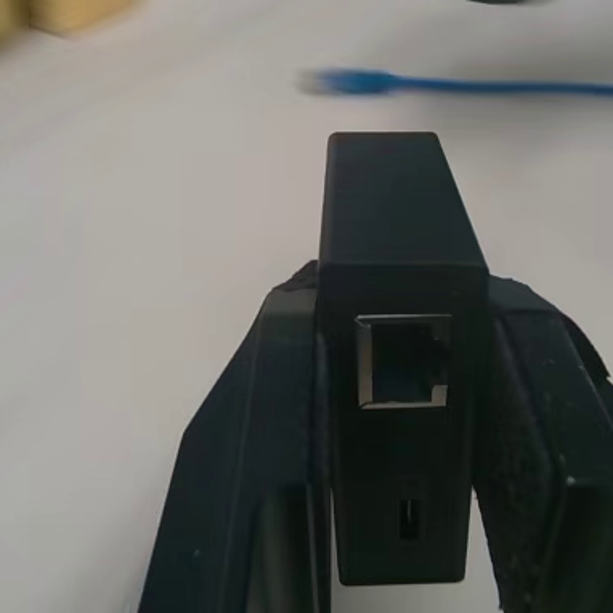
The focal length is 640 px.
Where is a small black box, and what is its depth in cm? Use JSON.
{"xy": [401, 377], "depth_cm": 7.5}
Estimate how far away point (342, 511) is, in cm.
8.1
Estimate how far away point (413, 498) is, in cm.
7.9
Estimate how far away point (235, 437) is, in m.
0.063
